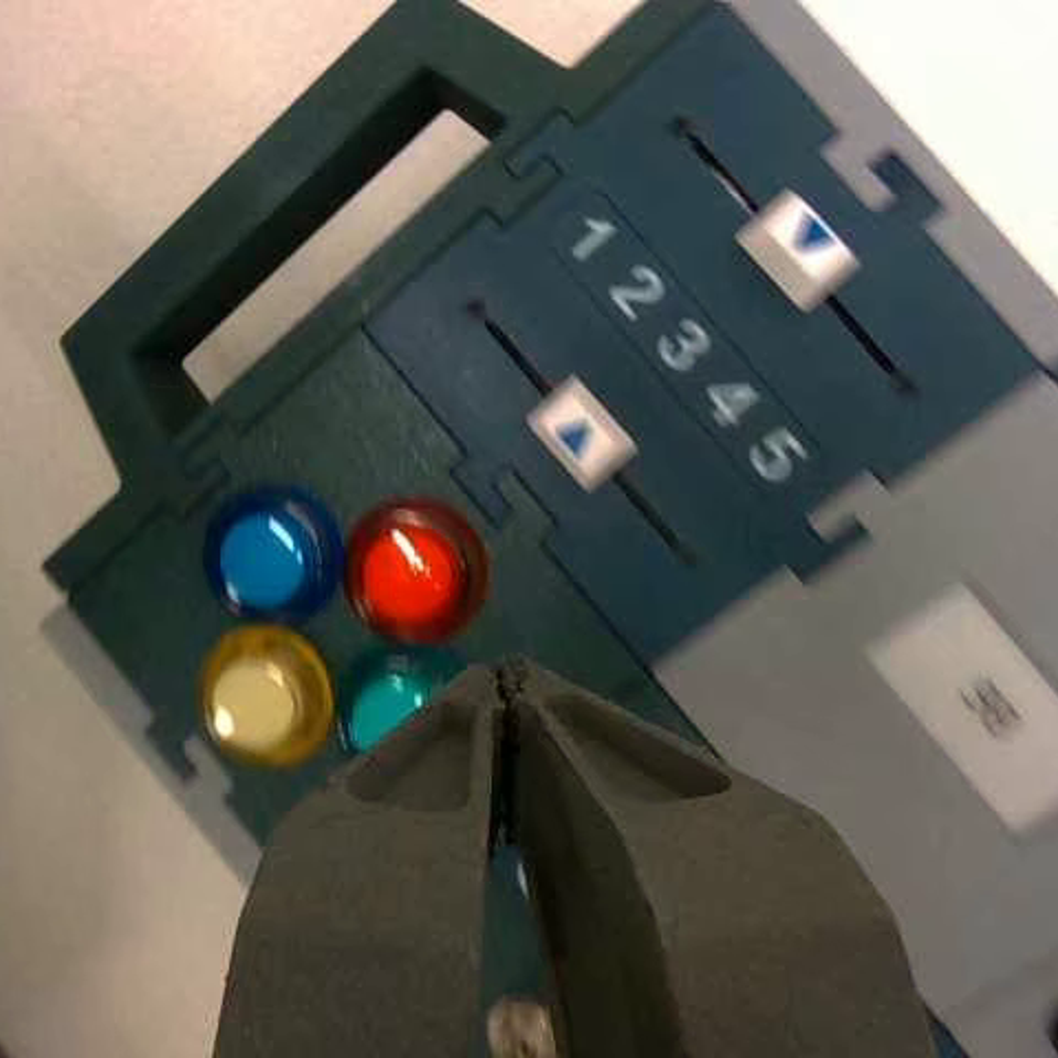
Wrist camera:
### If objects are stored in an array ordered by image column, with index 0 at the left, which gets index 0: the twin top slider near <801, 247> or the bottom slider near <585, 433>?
The bottom slider

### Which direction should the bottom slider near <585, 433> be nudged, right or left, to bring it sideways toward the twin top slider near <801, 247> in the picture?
Right

